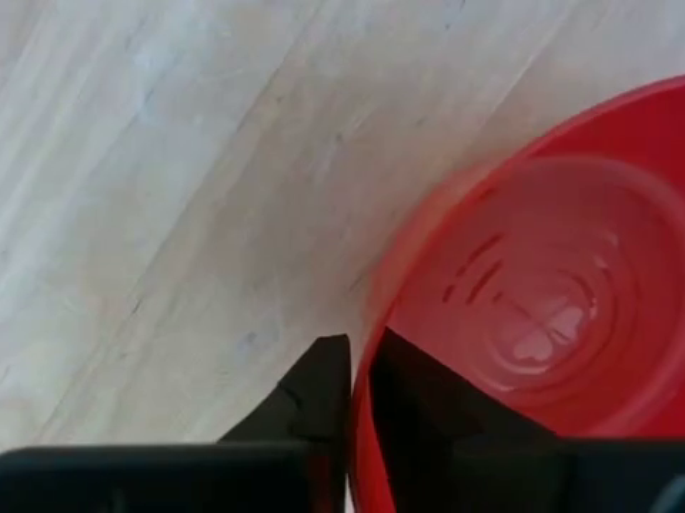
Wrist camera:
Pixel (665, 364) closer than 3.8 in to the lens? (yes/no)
no
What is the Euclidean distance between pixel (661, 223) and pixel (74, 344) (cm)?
roughly 15 cm
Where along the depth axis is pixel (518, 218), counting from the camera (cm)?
roughly 11 cm
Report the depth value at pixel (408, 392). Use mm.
roughly 74 mm
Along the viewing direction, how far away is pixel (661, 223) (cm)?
roughly 12 cm
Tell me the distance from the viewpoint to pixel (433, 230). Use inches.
roughly 4 in
